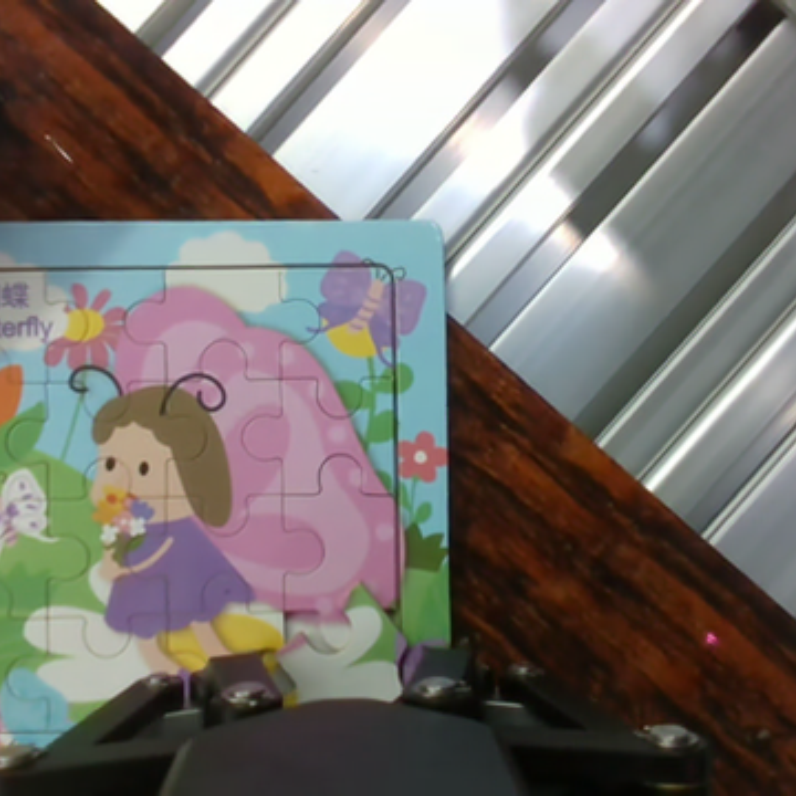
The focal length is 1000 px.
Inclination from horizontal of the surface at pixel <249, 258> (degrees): 2 deg
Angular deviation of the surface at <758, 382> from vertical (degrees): 89 deg
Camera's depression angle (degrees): 86 deg
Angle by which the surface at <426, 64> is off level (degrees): 1 deg
